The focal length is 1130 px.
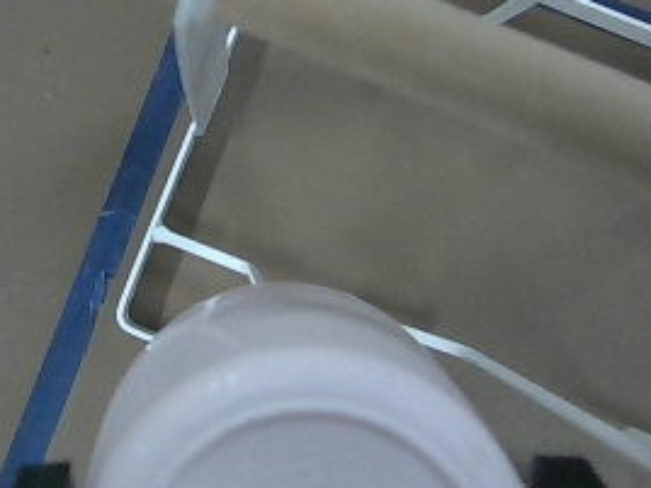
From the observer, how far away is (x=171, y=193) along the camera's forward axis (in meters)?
0.308

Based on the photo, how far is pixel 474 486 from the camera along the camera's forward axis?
15.4 centimetres

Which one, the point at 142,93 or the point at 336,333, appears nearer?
the point at 336,333

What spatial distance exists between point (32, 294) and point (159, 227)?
0.040 meters

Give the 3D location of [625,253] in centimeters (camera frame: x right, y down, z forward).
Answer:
(8.2, 0.2, 32.3)

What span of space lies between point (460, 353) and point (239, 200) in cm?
7.3

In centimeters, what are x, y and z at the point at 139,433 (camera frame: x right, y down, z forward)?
(-2.4, 2.5, 15.1)

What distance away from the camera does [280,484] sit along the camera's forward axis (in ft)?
0.493

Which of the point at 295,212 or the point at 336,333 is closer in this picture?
the point at 336,333

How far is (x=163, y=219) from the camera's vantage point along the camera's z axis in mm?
311

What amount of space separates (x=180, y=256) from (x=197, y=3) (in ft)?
0.574

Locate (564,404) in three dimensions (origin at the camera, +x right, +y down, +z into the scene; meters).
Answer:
(0.064, 0.043, 0.321)

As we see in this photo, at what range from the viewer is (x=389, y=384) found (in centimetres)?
15.4

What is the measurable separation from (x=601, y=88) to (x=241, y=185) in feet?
0.580

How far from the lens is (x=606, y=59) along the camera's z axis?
0.323 metres

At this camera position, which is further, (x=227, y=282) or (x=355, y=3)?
(x=227, y=282)

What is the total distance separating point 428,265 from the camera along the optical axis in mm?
318

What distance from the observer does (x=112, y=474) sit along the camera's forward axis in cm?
15.0

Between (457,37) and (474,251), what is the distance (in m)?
0.179

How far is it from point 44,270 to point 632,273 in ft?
0.531

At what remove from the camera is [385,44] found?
0.472 feet
